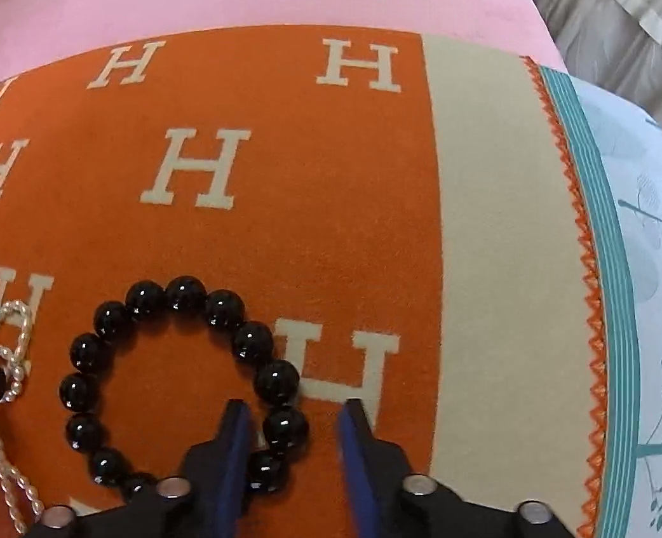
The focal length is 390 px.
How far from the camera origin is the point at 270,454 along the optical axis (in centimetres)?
10.7

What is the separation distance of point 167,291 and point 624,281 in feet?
0.63

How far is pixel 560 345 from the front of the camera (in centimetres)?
12.6

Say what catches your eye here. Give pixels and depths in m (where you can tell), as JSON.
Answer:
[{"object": "orange H-pattern blanket", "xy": [275, 212], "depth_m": 0.144}, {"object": "black bead bracelet", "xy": [183, 385]}]

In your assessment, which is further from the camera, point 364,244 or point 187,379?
point 364,244

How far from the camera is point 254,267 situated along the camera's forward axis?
13.5cm

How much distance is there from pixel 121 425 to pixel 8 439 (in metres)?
0.06

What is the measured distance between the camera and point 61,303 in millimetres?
127

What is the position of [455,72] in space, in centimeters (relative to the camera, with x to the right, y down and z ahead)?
(7.0, -10.9, 18.7)

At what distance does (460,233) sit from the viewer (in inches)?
5.65

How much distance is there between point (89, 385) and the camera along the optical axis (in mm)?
113

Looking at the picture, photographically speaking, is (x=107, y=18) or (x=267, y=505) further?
(x=107, y=18)

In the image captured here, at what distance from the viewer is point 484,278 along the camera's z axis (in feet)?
0.45

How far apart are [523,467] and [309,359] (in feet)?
0.27

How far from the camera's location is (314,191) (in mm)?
149

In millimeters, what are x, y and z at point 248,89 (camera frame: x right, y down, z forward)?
(-38, -90, 175)

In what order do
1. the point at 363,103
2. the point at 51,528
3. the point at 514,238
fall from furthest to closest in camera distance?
the point at 363,103, the point at 514,238, the point at 51,528

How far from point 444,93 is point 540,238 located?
0.09m
